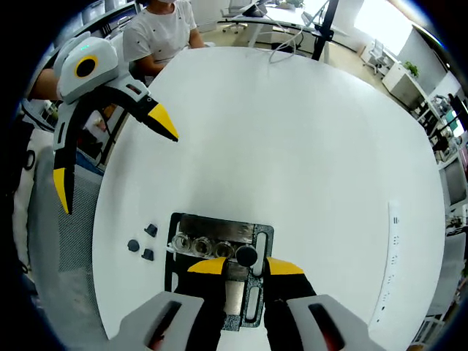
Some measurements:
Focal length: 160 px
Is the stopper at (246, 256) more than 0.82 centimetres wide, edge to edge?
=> yes
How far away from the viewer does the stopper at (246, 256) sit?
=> 12.7 centimetres
